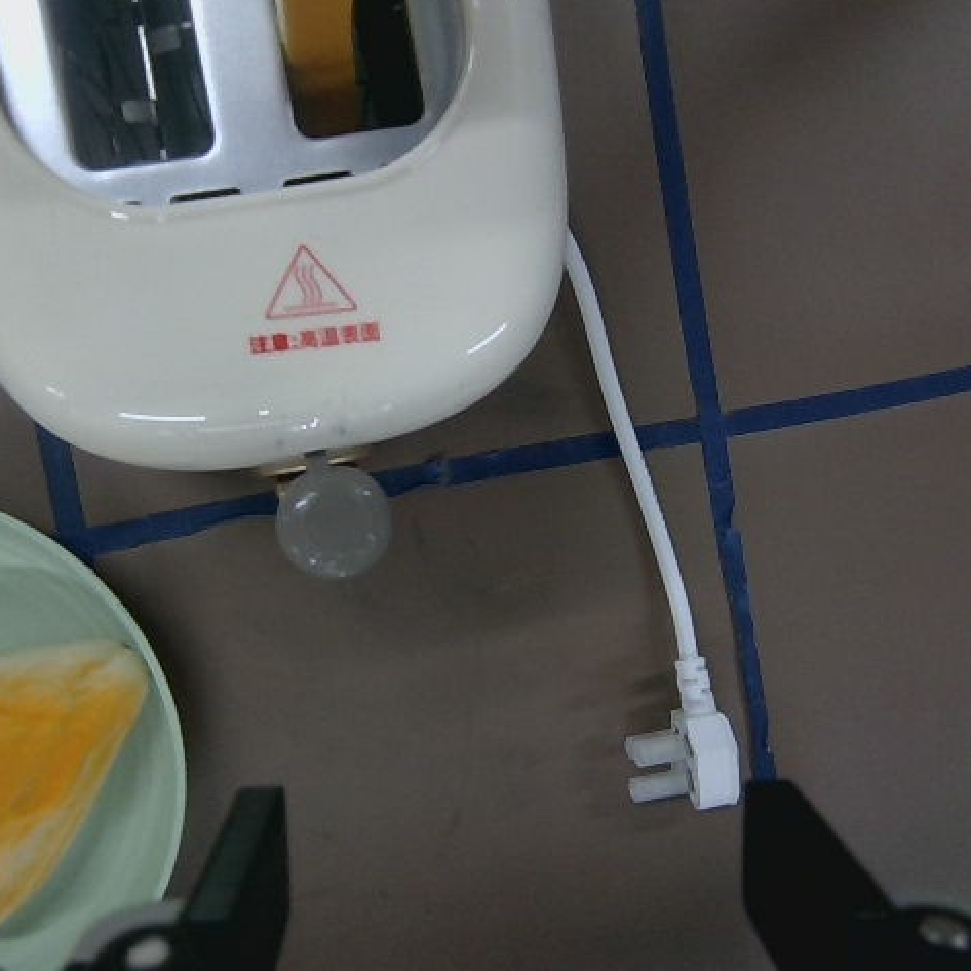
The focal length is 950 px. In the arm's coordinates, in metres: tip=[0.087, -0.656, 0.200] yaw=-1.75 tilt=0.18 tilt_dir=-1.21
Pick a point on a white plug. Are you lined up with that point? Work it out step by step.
White plug: at (684, 756)
Where the gripper would land: (397, 636)
Offset right in the picture ≈ 0.105 m
Offset up in the picture ≈ -0.047 m
Picture right, in the arm's axes = (cos(yaw), sin(yaw)) = (cos(-1.75), sin(-1.75)) = (-0.178, -0.984)
Picture up, in the arm's axes = (-sin(yaw), cos(yaw)) = (0.984, -0.178)
Move = offset right × picture right + offset up × picture up = 0.105 × (-0.178, -0.984) + (-0.047) × (0.984, -0.178) = (-0.065, -0.095) m
Target = tip + move = (0.087, -0.656) + (-0.065, -0.095) = (0.022, -0.751) m
Distance to move = √((-0.065)² + (-0.095)²) = 0.115 m
Lined up (within 0.02 m)? 0.115 ≥ 0.02, so no
